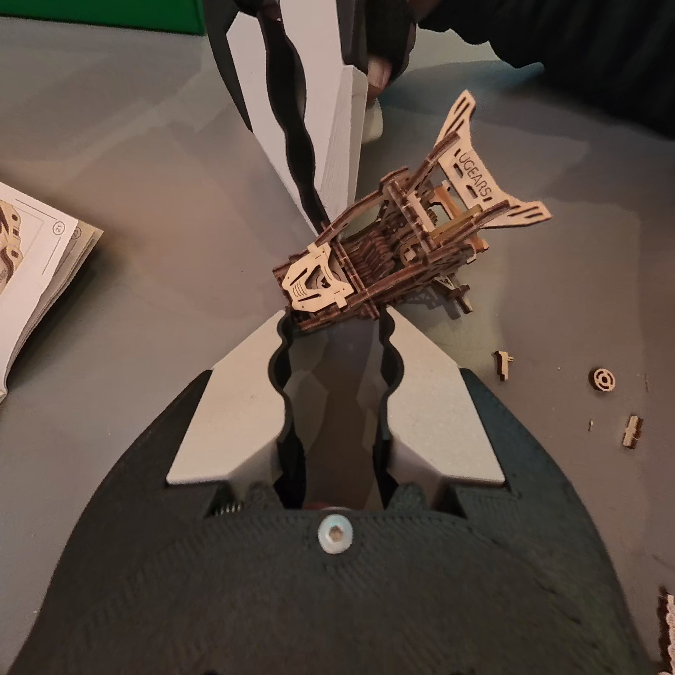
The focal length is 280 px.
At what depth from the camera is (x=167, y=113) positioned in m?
0.178

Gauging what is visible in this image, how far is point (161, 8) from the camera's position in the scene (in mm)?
178

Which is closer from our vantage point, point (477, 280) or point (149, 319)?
point (149, 319)

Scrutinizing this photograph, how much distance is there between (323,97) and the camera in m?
0.113

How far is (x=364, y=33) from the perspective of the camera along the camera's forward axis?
0.344 ft

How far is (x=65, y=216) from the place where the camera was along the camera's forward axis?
127mm

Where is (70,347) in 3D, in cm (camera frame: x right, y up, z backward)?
(-13.1, -0.5, -13.9)

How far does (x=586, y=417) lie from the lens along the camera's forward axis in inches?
6.26

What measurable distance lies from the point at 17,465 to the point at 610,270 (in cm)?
34.1

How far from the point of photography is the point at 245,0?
121mm

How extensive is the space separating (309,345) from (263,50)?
0.132 metres

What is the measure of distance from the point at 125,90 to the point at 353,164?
0.169m

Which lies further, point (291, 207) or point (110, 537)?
point (291, 207)

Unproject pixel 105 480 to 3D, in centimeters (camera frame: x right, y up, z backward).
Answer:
(-5.0, -3.1, -6.1)

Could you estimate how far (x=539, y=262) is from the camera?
7.13 inches

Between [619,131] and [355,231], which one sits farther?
[619,131]

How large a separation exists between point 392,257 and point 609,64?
229 mm

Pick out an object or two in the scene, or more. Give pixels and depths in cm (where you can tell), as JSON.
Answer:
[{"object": "green box", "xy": [102, 14], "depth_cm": 18.0}, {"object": "laser-cut wooden model car", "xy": [402, 248], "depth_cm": 12.1}, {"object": "grey table", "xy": [164, 181], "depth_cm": 16.7}, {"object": "small wooden ring", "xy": [603, 380]}, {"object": "open instruction booklet", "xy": [32, 264], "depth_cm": 12.7}]
